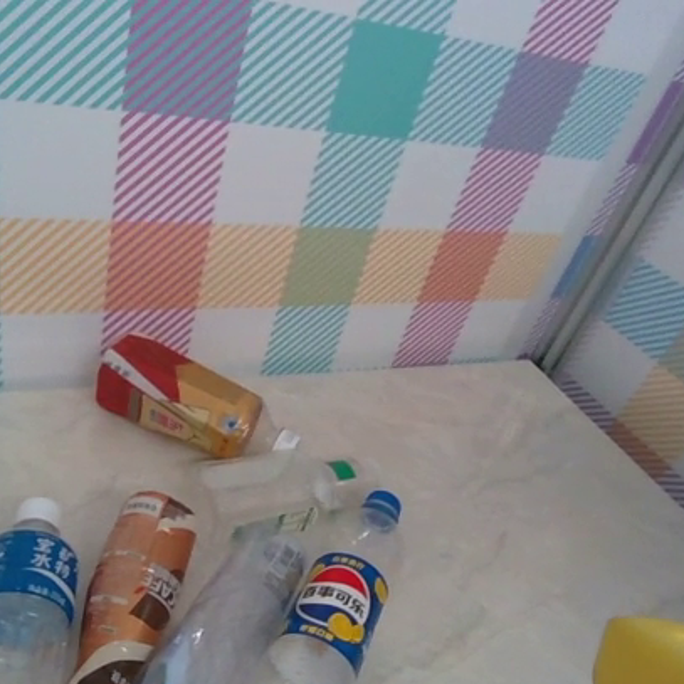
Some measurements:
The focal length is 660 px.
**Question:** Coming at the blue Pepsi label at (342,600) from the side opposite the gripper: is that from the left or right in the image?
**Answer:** Right.

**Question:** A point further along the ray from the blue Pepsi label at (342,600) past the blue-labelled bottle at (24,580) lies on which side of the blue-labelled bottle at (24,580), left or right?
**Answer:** Left.

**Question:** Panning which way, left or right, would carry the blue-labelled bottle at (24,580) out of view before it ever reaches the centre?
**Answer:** Right.

